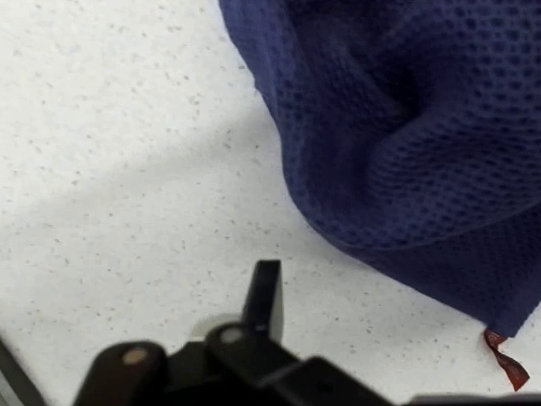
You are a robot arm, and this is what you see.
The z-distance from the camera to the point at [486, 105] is 182 mm.
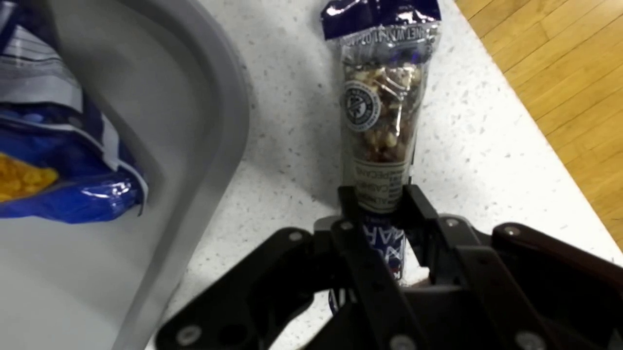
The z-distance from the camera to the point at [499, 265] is 93 mm.
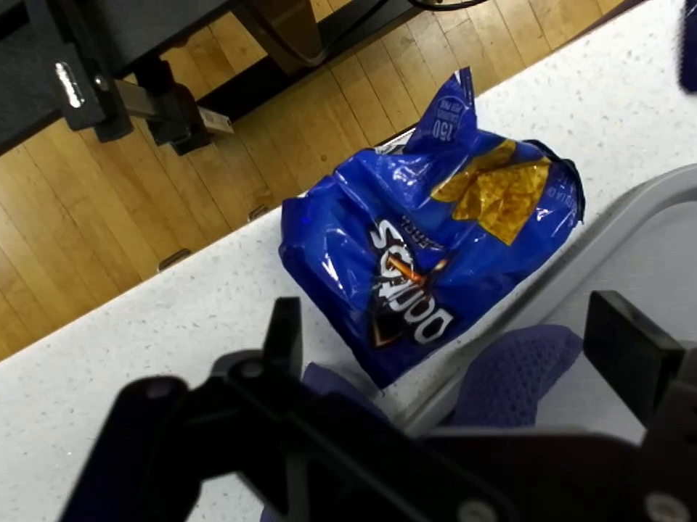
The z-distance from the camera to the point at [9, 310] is 1179 mm.
